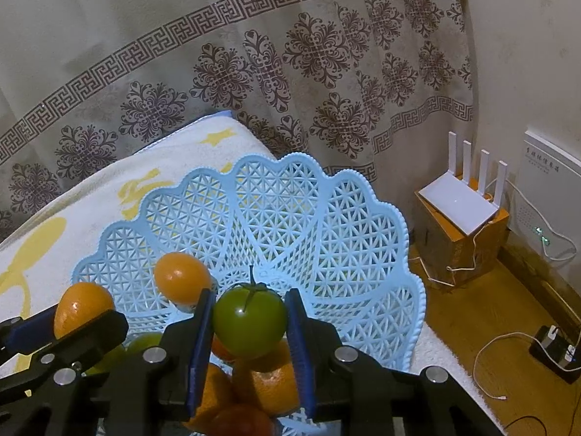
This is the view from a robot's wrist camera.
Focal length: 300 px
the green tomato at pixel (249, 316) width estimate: 3 centimetres
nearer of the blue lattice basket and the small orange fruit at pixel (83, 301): the small orange fruit
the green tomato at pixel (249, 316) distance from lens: 11 centimetres
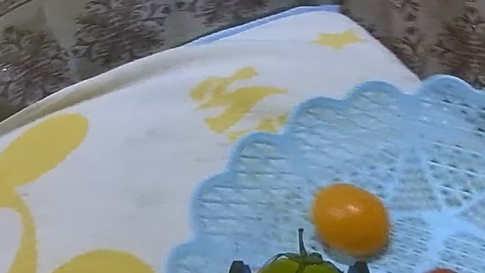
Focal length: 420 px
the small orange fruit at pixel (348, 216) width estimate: 4 centimetres
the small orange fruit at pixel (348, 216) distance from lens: 21 centimetres
